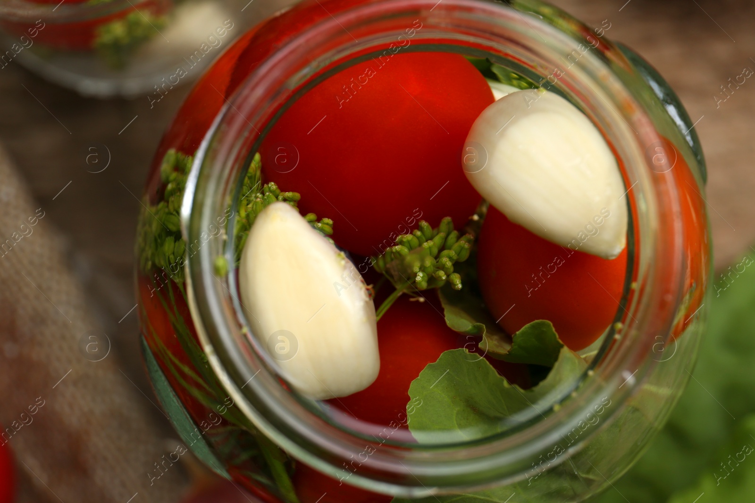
The peeled garlic clove @ [308, 306] lies at a distance from the fresh dill sprig @ [167, 216] of about 35 mm.
The scene depth at the green herb leaf @ [479, 397] is 157 mm.
The camera is separated from the red tomato @ [381, 147] by 164 mm.
The peeled garlic clove @ [308, 306] has a depth from the camera of 150 mm.
The depth of the fresh dill sprig @ [167, 216] is 168 mm.
The spot at pixel [595, 320] appears at a camera distance of 163 mm.
From where the picture was taken, the spot at pixel [506, 417] is about 156 mm away.
